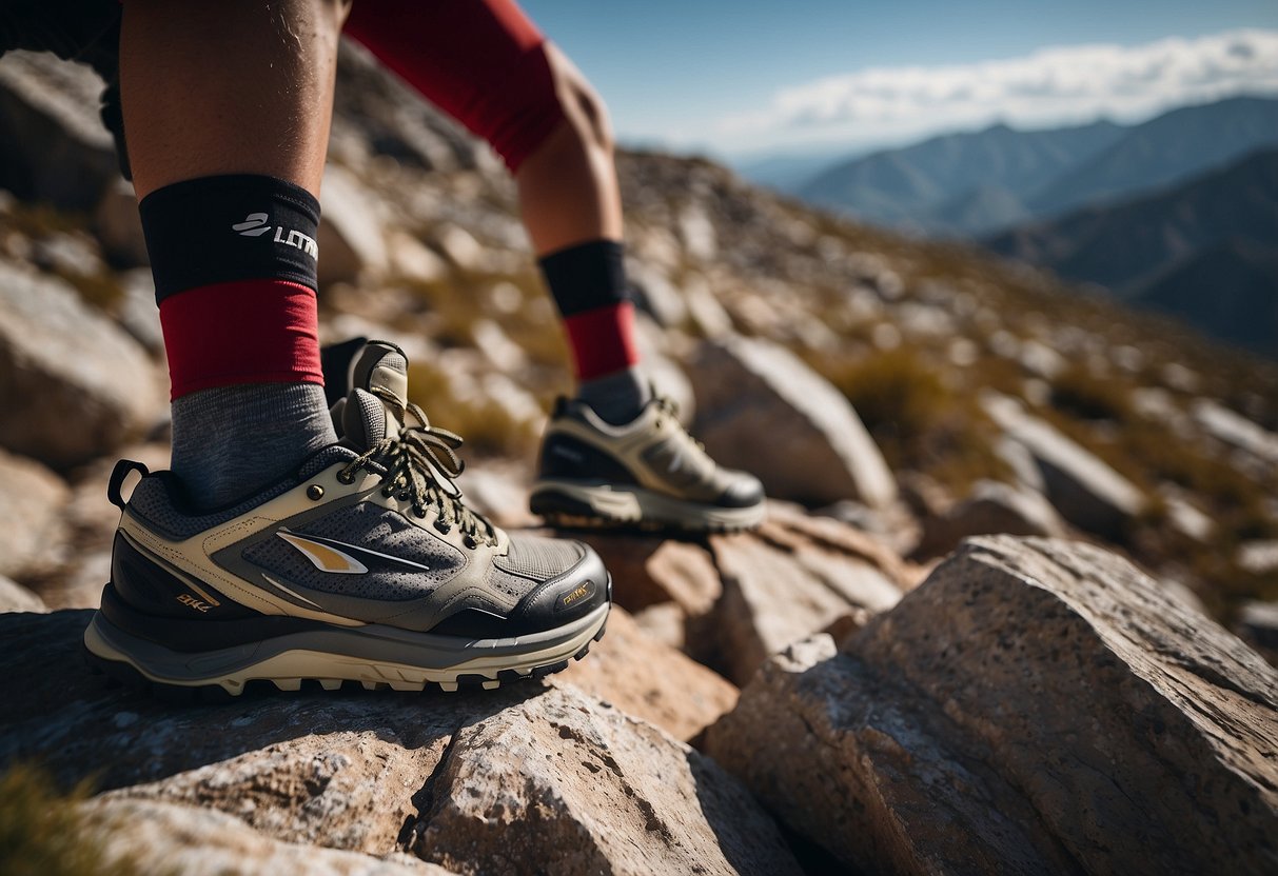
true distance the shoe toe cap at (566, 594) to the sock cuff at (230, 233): 28 cm
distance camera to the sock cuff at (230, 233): 40 cm
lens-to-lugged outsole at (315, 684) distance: 45 cm
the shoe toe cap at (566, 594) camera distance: 50 cm
